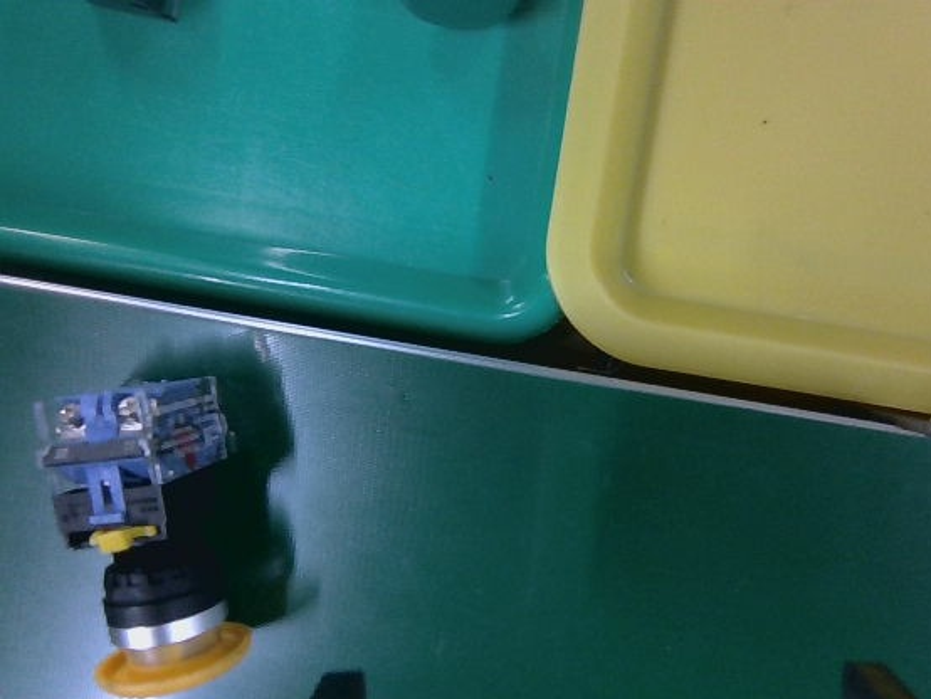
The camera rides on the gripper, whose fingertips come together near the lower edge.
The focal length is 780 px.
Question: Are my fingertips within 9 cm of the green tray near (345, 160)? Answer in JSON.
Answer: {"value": false}

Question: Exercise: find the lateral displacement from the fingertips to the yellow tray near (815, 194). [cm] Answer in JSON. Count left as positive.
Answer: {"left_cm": -8.0}

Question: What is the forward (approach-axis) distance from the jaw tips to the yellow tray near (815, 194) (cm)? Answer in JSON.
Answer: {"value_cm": 11.7}

